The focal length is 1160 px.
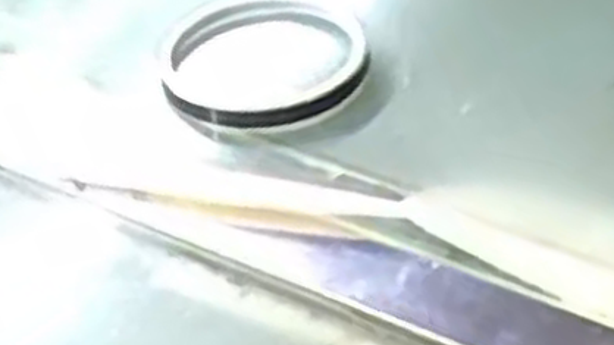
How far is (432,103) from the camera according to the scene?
46.0cm

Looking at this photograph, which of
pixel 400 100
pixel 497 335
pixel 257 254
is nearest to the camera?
pixel 497 335

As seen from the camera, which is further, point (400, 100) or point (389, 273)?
point (400, 100)

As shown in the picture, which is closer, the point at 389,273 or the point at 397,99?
the point at 389,273

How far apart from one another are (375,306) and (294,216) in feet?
0.17

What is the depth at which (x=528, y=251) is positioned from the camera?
389mm

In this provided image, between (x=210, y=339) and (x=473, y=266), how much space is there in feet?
0.29

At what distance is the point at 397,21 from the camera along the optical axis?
496 mm

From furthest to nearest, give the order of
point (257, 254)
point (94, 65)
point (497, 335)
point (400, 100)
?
point (94, 65), point (400, 100), point (257, 254), point (497, 335)

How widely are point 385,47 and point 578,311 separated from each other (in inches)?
6.26

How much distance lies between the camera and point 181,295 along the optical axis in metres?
0.39

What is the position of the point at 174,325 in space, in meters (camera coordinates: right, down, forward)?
(-0.044, 0.051, 0.388)

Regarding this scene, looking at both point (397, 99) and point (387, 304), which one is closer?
point (387, 304)

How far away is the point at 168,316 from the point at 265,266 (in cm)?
3.6

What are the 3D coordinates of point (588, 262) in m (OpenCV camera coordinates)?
(0.094, 0.030, 0.384)

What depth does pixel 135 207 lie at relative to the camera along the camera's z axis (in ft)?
1.36

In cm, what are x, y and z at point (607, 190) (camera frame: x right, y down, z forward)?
(10.8, 0.6, 41.5)

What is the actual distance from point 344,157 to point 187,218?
0.07 meters

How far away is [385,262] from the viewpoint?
384mm

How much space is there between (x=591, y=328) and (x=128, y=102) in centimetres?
29.0

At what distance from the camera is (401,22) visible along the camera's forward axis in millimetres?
498

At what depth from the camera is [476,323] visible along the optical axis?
362 millimetres

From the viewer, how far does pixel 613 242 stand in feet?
1.29
